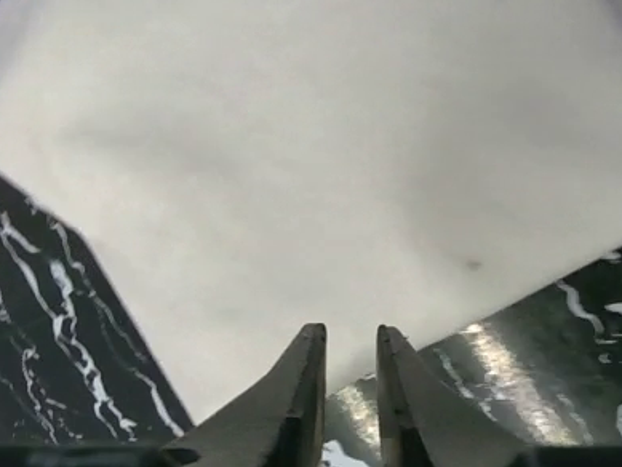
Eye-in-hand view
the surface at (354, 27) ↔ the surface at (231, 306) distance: 13.7 cm
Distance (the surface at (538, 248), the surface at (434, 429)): 15.0 cm
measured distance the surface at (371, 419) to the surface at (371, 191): 10.8 cm
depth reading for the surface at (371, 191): 24.9 cm
